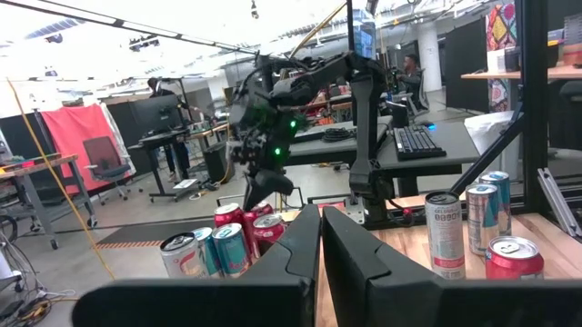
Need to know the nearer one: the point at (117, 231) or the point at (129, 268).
point at (129, 268)

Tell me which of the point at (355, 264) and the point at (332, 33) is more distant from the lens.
point at (332, 33)

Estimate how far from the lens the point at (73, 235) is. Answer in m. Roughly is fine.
3.7

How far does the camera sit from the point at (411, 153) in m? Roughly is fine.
1.0

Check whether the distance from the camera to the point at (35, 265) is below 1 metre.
no

